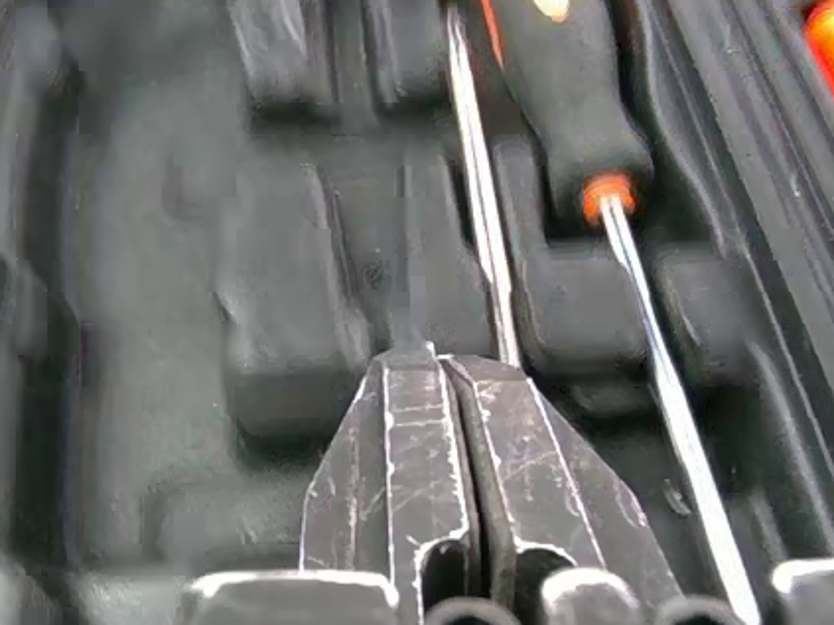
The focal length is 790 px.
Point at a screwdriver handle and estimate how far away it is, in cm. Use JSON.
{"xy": [545, 10], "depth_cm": 15.4}
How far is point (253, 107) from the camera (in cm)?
15.8
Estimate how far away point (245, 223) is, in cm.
13.4
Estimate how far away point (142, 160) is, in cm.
15.9
